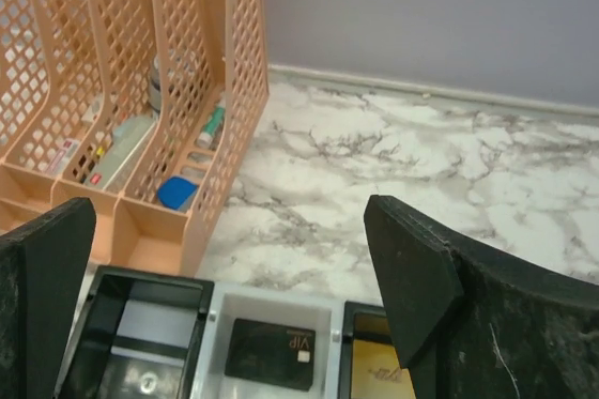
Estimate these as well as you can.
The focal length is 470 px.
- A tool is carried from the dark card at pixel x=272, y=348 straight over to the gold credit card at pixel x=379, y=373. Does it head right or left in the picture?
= right
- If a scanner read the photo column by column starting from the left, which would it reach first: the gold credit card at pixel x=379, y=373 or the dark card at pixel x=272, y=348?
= the dark card
